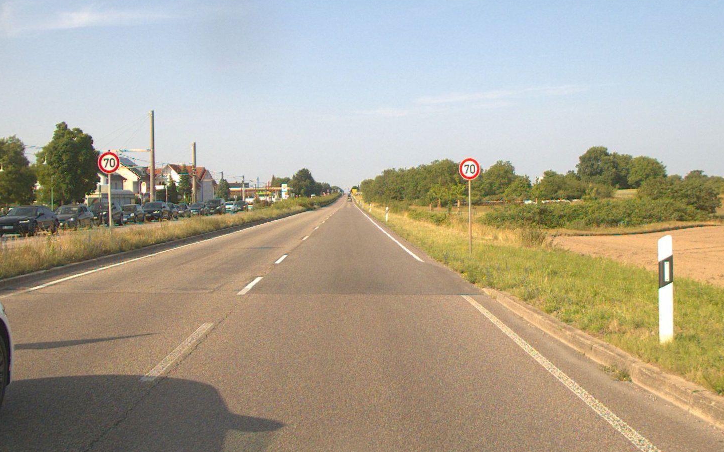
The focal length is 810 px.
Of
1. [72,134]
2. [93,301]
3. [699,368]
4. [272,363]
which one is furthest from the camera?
[72,134]

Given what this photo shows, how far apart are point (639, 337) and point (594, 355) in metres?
0.47

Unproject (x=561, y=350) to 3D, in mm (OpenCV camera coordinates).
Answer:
(2112, 1254, 8592)

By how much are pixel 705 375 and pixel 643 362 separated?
3.13ft

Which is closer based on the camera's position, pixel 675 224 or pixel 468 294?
pixel 468 294

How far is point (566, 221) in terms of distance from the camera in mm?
57932

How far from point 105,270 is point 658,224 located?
52965 mm

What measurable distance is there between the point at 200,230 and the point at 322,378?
2631 cm

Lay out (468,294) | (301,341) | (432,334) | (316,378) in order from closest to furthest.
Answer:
(316,378), (301,341), (432,334), (468,294)

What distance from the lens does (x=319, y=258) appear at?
71.2ft

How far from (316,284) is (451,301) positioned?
3.27m

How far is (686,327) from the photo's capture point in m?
8.67

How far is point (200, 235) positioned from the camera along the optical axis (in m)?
31.7

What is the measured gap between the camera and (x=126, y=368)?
7.45 m

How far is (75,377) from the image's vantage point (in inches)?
281

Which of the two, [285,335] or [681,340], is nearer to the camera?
[681,340]

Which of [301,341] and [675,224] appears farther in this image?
[675,224]

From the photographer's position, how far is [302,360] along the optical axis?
802 cm

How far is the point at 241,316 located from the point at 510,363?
421 cm

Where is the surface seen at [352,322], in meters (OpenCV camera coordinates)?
(-0.12, 1.17, 10.30)

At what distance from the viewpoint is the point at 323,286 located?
47.8ft

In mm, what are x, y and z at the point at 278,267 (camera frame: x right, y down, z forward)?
(-1950, 916, 18909)

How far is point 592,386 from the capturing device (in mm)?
6990
